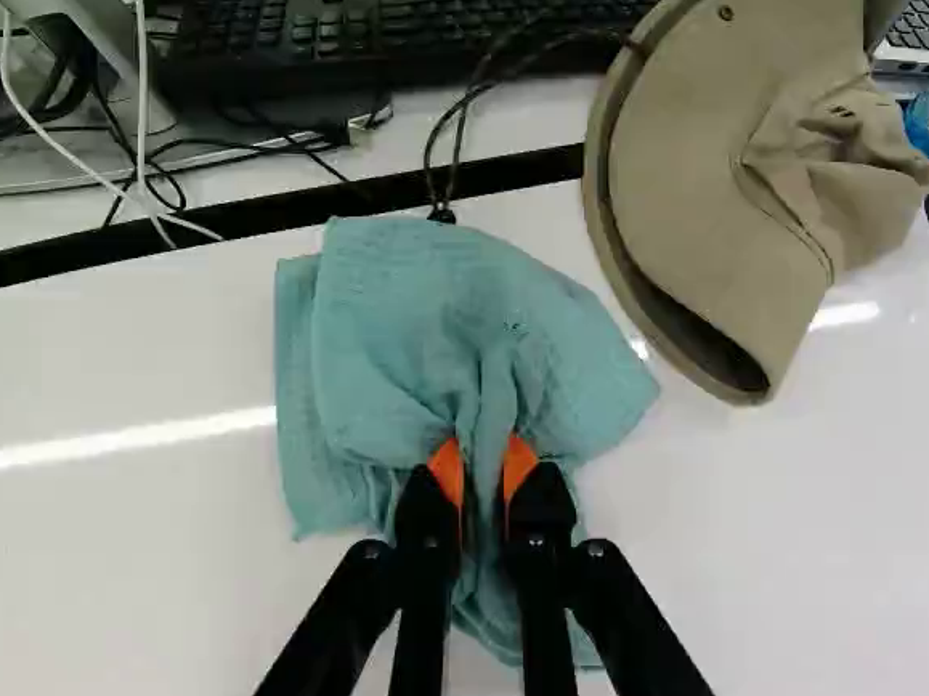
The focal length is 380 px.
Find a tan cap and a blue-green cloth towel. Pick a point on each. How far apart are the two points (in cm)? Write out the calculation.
Tan cap: pixel (751, 172), depth ≈ 23.7 cm
Blue-green cloth towel: pixel (424, 332), depth ≈ 17.7 cm
Difference across the image ≈ 22.6 cm
Depth difference = 23.7 − 17.7 = 6.0 cm
Straight-line distance = √(difference across the image² + depth difference²) = √(22.6² + 6.0²) = 23.4 cm
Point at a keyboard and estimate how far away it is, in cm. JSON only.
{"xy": [249, 44], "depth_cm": 25.6}
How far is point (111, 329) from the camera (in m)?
0.235
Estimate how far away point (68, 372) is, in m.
0.227
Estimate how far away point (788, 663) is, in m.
0.181
